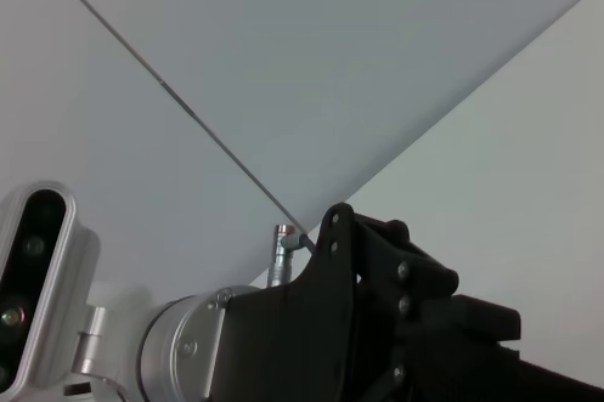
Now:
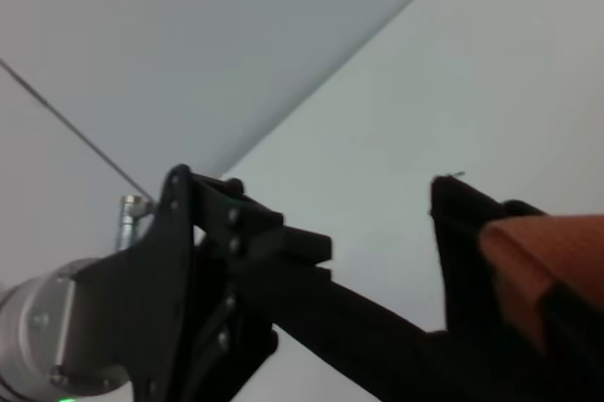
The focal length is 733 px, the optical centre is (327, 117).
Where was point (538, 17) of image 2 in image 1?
out of view
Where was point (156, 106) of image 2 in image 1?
[295, 120]
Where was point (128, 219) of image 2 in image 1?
[281, 249]
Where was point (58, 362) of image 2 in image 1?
[206, 394]
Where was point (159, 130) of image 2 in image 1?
[297, 145]
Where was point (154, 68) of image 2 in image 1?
[295, 83]
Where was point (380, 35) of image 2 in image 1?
[527, 52]
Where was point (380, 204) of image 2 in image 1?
[527, 233]
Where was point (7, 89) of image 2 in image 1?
[158, 101]
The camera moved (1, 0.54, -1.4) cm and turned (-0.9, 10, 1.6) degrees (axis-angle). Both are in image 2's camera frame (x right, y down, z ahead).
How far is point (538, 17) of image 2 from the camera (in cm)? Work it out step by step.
Same point in image 1: out of view, so can't triangulate
Estimated depth ~ 63.1 cm
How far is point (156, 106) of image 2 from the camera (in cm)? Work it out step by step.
Same point in image 1: (295, 120)
Lens distortion: small
Corrected for the turn = (295, 120) rotated by (0.9, -10, -1.6) degrees = (164, 111)
Shift in x = 164 - 156 = 8 px, too small to triangulate
Estimated depth ~ 71.4 cm
